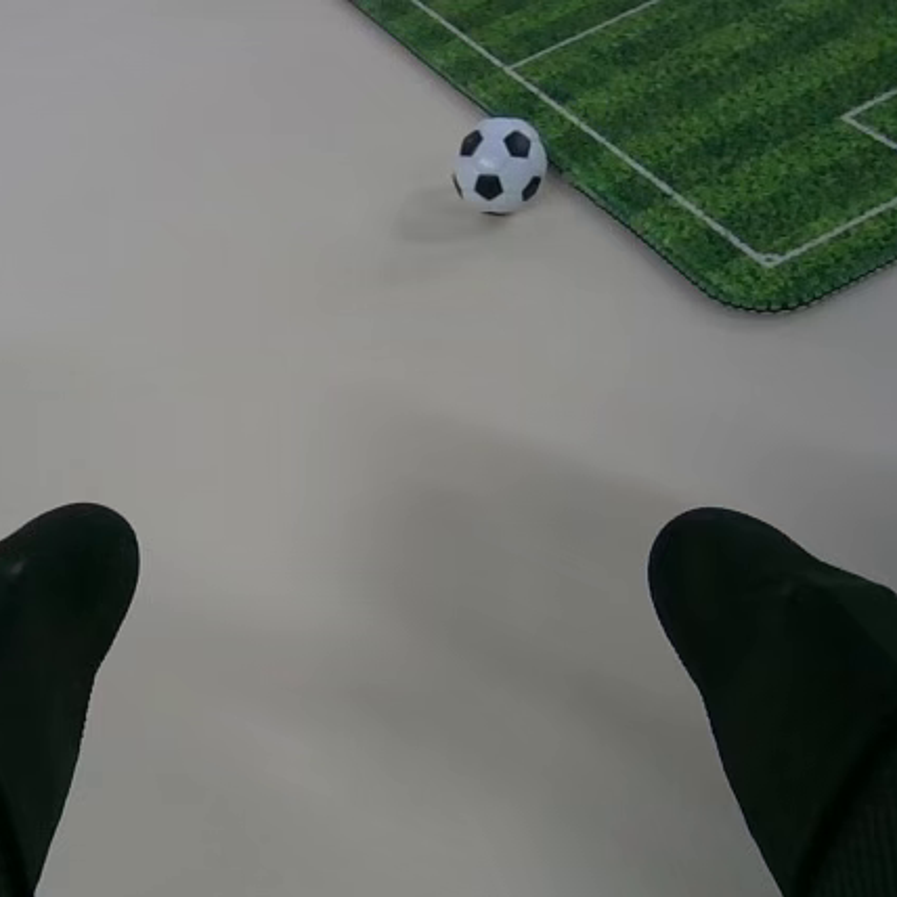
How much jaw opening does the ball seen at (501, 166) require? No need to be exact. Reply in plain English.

That'd be about 25 mm.

